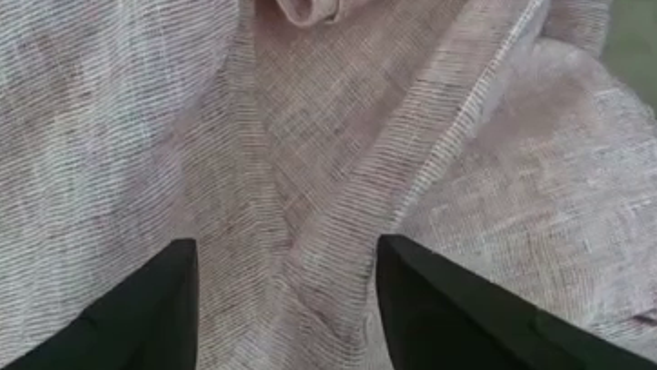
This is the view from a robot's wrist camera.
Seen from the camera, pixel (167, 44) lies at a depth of 6 inches.
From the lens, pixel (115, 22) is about 6 inches away.
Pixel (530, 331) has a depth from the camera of 3 inches.
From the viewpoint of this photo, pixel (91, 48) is 6 inches away.
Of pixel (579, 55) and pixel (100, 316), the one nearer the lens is pixel (100, 316).
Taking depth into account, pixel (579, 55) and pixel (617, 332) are 3 inches apart.
